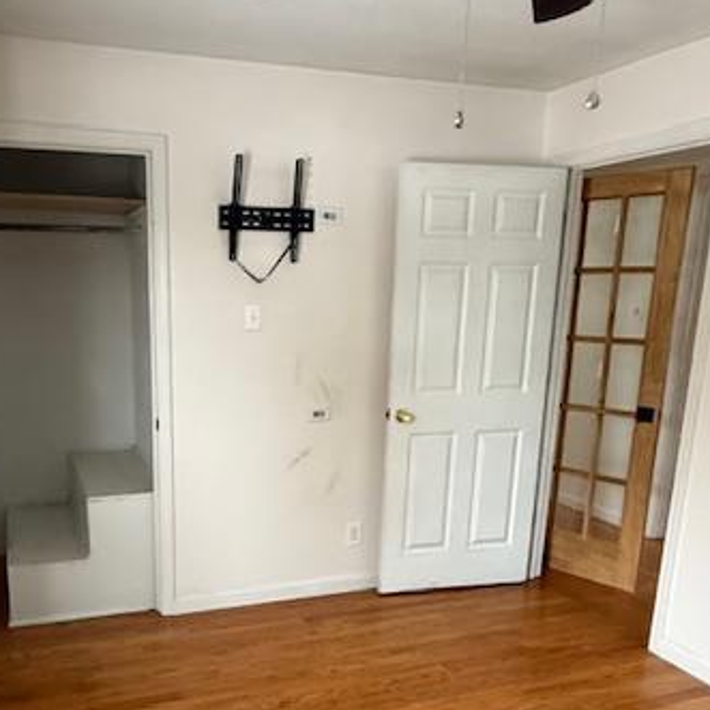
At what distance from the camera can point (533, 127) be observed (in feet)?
12.5

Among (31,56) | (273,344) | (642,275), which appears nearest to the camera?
(31,56)

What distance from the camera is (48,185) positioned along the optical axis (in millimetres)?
3822

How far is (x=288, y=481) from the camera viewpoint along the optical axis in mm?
3318

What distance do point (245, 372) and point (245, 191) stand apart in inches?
29.7

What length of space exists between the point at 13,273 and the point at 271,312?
154 centimetres

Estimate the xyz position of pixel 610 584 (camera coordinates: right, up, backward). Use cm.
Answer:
(130, -121, -380)

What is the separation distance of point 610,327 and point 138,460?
2.48 meters

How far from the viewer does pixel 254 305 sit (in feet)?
10.4

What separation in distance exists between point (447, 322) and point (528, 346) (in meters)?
0.45

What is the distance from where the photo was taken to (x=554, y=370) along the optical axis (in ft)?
12.3

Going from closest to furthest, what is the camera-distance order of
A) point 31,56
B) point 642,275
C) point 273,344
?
point 31,56 → point 273,344 → point 642,275

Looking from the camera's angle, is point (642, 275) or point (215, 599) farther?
point (642, 275)

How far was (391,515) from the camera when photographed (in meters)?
3.44

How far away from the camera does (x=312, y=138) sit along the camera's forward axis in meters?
3.26

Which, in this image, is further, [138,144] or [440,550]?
[440,550]

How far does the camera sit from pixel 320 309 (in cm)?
332

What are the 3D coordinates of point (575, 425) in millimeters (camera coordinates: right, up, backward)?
(1194, -424, -4180)

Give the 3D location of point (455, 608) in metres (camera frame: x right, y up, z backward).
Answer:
(0.48, -1.22, -3.39)

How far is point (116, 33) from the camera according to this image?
2.72 meters

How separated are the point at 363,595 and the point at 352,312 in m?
1.38

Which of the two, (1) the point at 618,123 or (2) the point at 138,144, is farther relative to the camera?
(1) the point at 618,123

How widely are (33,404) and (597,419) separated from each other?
120 inches
